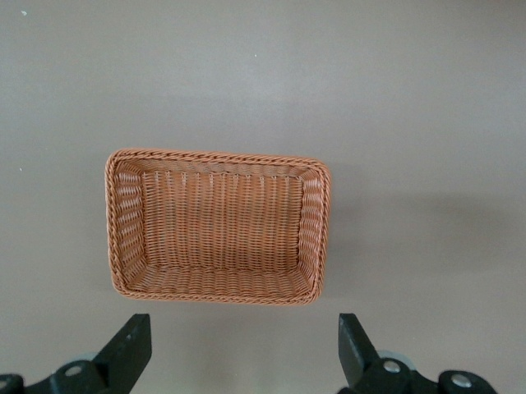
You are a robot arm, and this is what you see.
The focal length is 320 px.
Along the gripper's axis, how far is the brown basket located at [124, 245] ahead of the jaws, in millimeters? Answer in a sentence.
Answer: The along-axis distance from the fingertips to the brown basket located at [124, 245] works out to 342 millimeters.
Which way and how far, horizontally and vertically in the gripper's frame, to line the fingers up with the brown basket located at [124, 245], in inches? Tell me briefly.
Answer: Go 8.5 inches to the left and 1.6 inches down.
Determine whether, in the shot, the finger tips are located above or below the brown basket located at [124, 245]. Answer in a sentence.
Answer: The finger tips appear below the brown basket located at [124, 245] in the shot.
